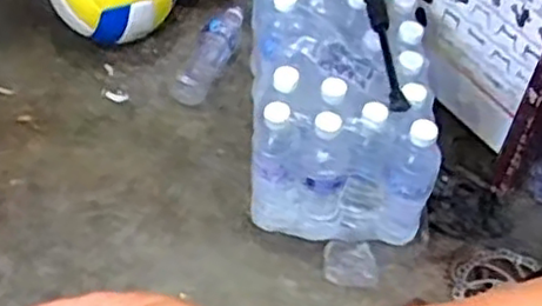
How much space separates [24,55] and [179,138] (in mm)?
324

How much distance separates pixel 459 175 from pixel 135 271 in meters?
0.486

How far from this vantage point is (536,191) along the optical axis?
1.143 metres

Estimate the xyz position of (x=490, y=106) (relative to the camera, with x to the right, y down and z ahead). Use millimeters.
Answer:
(326, -69, 1145)

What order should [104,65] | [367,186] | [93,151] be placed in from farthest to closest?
[104,65] > [93,151] > [367,186]

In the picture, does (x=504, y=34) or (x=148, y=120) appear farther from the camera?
(x=148, y=120)

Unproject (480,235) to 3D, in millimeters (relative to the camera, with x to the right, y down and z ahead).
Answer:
(298, 118, 1095)

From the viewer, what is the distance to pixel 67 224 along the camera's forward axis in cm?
110.8

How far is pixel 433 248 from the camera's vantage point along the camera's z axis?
1.096 metres

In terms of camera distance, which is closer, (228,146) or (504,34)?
(504,34)

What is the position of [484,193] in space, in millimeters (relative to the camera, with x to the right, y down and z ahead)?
(312, 59, 1121)

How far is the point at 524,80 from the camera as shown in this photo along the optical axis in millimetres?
1065

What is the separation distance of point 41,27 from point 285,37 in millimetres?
507

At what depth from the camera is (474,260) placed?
1.058 meters

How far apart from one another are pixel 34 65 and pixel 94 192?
0.293 metres

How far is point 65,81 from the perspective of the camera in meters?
1.261

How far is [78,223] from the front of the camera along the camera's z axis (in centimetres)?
110.7

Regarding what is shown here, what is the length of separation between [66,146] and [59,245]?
15.3 centimetres

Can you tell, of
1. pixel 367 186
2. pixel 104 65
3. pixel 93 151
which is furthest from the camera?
pixel 104 65

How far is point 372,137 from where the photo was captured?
0.959 meters

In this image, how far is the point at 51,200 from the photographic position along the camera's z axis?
1.116 meters

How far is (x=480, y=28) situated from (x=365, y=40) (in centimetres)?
16.9
